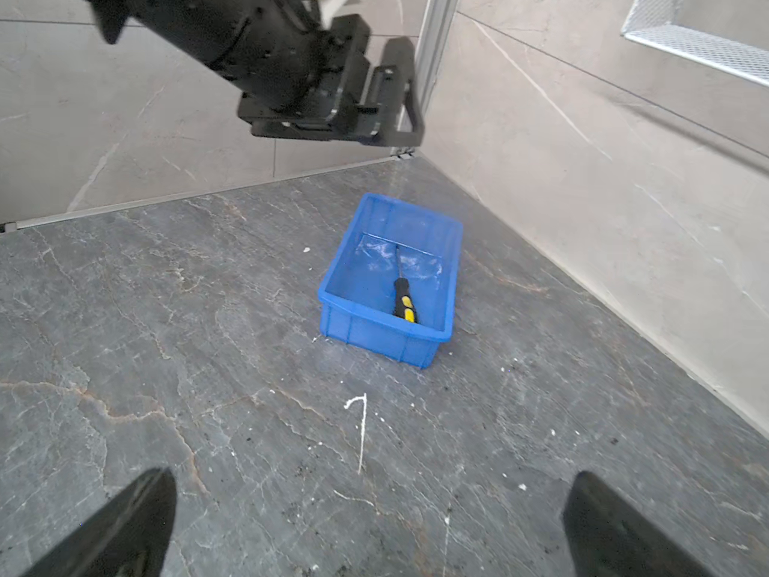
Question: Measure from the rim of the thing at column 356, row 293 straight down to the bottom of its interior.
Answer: approximately 59 mm

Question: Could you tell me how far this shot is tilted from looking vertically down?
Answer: approximately 46°

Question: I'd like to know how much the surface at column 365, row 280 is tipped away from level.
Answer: approximately 1°

